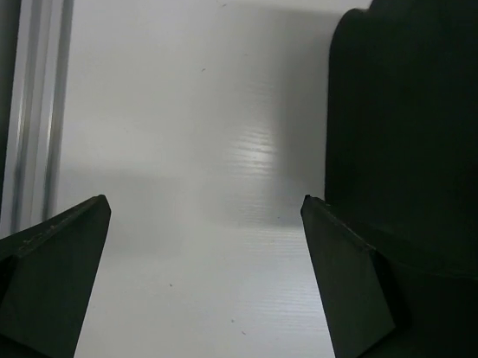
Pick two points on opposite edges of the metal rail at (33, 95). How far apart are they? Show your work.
True size ≈ 4.4 cm
Edges: (12, 93), (64, 98)
Size in the image = √((64 - 12)² + (98 - 93)²) = 52 px
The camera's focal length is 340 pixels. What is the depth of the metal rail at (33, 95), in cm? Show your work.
Distance from the camera = focal length · true size / size in the image = 340 · 4.4 / 52 = 28.8 cm
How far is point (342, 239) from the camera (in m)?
0.103
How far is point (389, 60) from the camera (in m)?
0.253
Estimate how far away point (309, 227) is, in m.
0.141
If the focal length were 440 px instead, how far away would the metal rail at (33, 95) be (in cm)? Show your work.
Distance from the camera = focal length · true size / size in the image = 440 · 4.4 / 52 = 37.2 cm
